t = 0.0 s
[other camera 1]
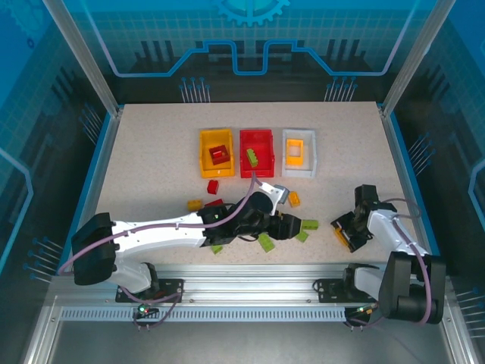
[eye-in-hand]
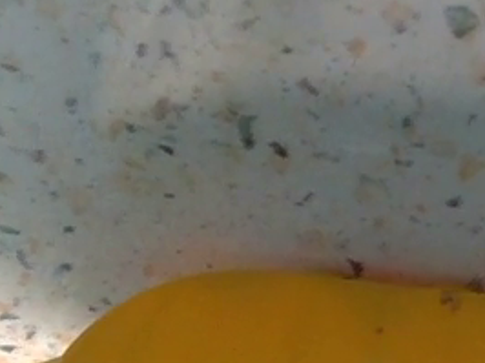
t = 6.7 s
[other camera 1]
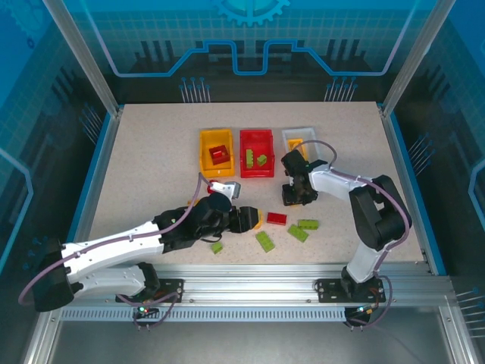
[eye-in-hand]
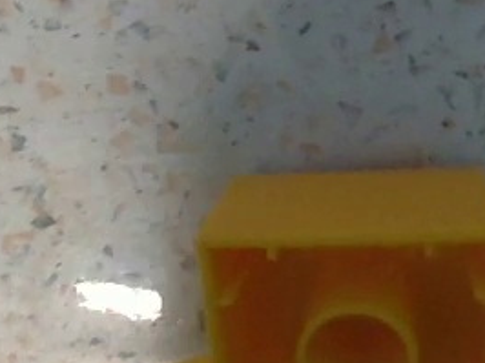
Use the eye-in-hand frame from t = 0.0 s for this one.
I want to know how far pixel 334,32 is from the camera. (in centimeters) Its depth is about 7 cm.
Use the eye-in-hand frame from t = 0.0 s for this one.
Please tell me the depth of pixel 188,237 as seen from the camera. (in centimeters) Roughly 9 cm from the viewpoint.
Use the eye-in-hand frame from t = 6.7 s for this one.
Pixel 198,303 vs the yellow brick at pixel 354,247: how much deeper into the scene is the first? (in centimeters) Around 3 cm, I think.
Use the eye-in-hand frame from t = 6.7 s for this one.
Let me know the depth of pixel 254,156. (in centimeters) Looks like 10 cm.
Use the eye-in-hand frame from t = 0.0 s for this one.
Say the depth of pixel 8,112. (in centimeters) That's 9 cm.
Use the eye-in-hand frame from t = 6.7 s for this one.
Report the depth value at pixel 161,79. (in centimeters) Its depth is about 9 cm.
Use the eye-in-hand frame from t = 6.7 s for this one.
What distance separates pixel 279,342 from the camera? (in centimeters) Its depth is about 8 cm.
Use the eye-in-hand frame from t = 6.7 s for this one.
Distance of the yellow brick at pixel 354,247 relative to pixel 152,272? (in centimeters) ~4 cm
